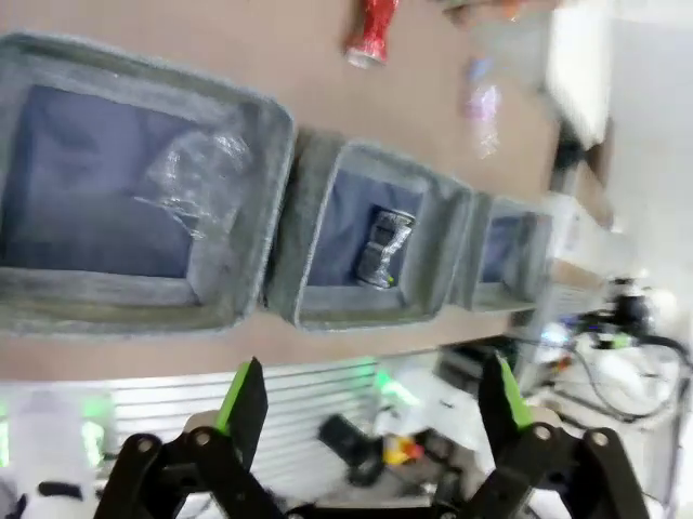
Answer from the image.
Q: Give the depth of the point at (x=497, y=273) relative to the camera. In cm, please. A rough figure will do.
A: around 85 centimetres
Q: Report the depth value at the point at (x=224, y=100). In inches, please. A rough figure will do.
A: around 13 inches
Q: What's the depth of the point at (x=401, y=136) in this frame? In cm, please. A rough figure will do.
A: around 55 centimetres
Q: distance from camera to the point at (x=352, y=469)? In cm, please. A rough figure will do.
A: around 96 centimetres
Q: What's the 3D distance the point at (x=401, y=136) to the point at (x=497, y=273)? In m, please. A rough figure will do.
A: around 0.45 metres
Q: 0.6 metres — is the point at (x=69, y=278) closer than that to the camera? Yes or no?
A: yes
